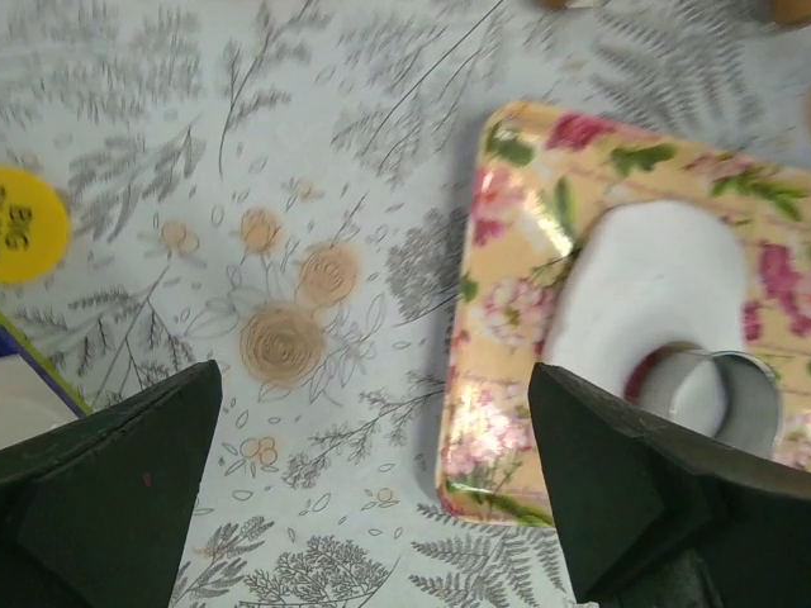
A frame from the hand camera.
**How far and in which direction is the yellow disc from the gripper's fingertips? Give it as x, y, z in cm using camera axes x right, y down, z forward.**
-16.0, -6.0, 8.1

